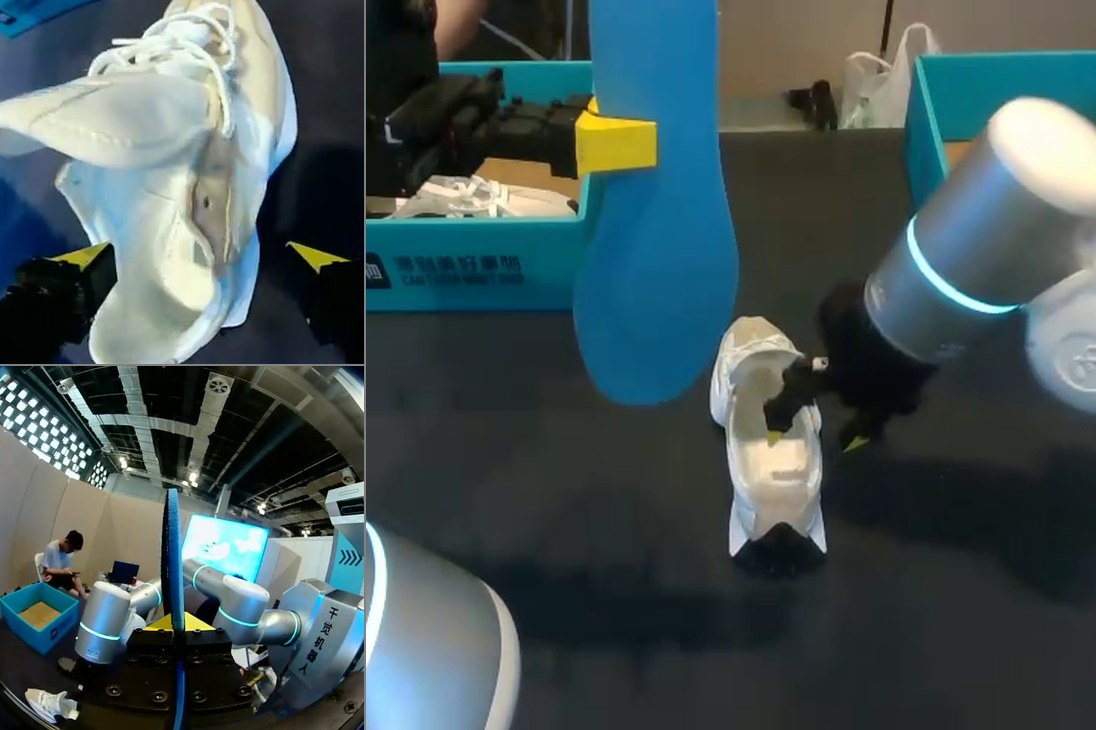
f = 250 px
- Find the depth of the shoe near x=219, y=183.
- 0.101 m.
- How much more remote from the camera is the spot at pixel x=273, y=1 than the spot at pixel x=42, y=264?
- 0.098 m.
- Tell me the distance from the viewpoint to the spot at pixel x=95, y=13.
- 0.282 m.
- what's the real distance the spot at pixel x=307, y=197 to the shoe near x=219, y=183
- 0.107 m.
- Looking at this photo, what's the depth of the spot at pixel x=16, y=35?
- 0.408 m.
